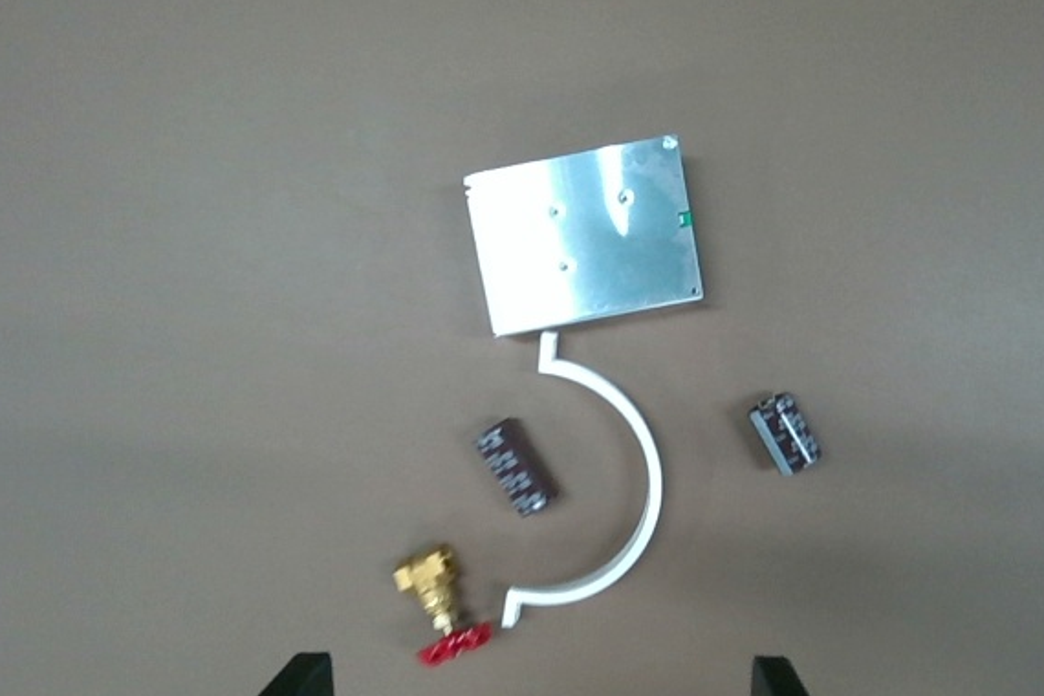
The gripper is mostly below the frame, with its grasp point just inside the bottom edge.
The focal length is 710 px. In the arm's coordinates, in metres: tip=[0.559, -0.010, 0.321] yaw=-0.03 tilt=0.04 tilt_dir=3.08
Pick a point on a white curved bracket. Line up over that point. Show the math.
White curved bracket: pixel (603, 577)
Where the gripper would land: (592, 475)
Gap right in the picture: about 0.006 m
Gap up in the picture: about -0.065 m
Picture right, in the arm's axes = (cos(yaw), sin(yaw)) = (cos(-0.03), sin(-0.03)) = (1.000, -0.030)
Picture up, in the arm's axes = (-sin(yaw), cos(yaw)) = (0.030, 1.000)
Move = gap right * picture right + gap up * picture up = 0.006 * (1.000, -0.030) + (-0.065) * (0.030, 1.000) = (0.004, -0.065) m
Goal = tip + move = (0.559, -0.010) + (0.004, -0.065) = (0.563, -0.075) m
Distance to move = sqrt(0.004^2 + (-0.065)^2) = 0.065 m
Lined up before the move (within 0.02 m)? 0.065 >= 0.02, so no
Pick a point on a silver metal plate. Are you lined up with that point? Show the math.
Silver metal plate: pixel (587, 233)
Where the gripper would land: (592, 475)
Gap right in the picture: about -0.001 m
Gap up in the picture: about 0.154 m
Picture right, in the arm's axes = (cos(yaw), sin(yaw)) = (cos(-0.03), sin(-0.03)) = (1.000, -0.030)
Picture up, in the arm's axes = (-sin(yaw), cos(yaw)) = (0.030, 1.000)
Move = gap right * picture right + gap up * picture up = -0.001 * (1.000, -0.030) + 0.154 * (0.030, 1.000) = (0.004, 0.154) m
Goal = tip + move = (0.559, -0.010) + (0.004, 0.154) = (0.563, 0.144) m
Distance to move = sqrt(0.004^2 + 0.154^2) = 0.154 m
Lined up (within 0.02 m)? 0.154 >= 0.02, so no
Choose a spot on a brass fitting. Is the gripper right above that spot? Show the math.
Brass fitting: pixel (427, 574)
Where the gripper would land: (592, 475)
Gap right in the picture: about -0.112 m
Gap up in the picture: about -0.063 m
Picture right, in the arm's axes = (cos(yaw), sin(yaw)) = (cos(-0.03), sin(-0.03)) = (1.000, -0.030)
Picture up, in the arm's axes = (-sin(yaw), cos(yaw)) = (0.030, 1.000)
Move = gap right * picture right + gap up * picture up = -0.112 * (1.000, -0.030) + (-0.063) * (0.030, 1.000) = (-0.114, -0.060) m
Goal = tip + move = (0.559, -0.010) + (-0.114, -0.060) = (0.445, -0.070) m
Distance to move = sqrt((-0.114)^2 + (-0.060)^2) = 0.129 m
Lined up (within 0.02 m)? 0.129 >= 0.02, so no
